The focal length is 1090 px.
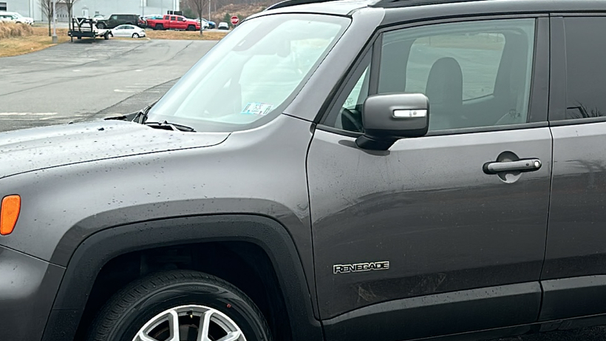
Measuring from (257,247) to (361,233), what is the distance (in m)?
0.44

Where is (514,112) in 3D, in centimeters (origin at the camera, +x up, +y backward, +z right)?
(26, -490, 96)

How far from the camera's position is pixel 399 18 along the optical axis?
15.8 feet

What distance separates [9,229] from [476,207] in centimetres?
194

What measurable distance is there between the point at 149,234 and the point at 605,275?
217 centimetres

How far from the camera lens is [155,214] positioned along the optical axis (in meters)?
4.25

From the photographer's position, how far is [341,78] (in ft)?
15.4

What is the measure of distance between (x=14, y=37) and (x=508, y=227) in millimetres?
77221

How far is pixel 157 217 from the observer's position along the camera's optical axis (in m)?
4.24

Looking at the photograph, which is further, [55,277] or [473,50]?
[473,50]

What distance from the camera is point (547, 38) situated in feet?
16.5

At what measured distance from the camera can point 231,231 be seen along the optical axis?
434cm

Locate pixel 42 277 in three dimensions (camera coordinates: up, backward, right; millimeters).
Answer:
(-403, -4131, -977)

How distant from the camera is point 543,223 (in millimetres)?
4834

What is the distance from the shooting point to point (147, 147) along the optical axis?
452 centimetres

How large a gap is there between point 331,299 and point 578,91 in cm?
154

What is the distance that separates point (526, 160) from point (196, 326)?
162 centimetres

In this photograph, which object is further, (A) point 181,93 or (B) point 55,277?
(A) point 181,93

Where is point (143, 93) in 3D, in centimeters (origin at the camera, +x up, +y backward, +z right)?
(197, -2845, -411)

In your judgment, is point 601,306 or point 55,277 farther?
point 601,306

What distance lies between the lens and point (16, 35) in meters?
80.8
